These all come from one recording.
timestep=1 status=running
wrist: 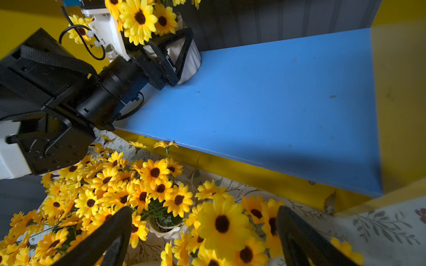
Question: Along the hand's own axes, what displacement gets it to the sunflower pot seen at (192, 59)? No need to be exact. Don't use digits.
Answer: Twenty-nine millimetres to the left, seventy-four millimetres up, two hundred forty-one millimetres forward.

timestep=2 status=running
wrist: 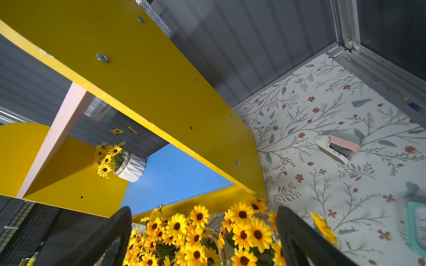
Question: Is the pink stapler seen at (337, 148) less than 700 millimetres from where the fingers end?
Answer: Yes.

